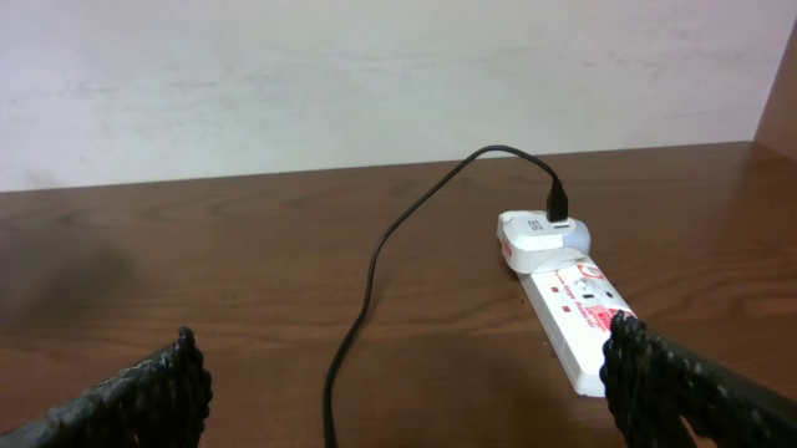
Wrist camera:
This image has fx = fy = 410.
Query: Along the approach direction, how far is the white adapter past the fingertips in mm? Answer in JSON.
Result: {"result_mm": 180}
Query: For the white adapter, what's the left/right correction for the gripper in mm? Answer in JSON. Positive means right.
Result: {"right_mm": 136}
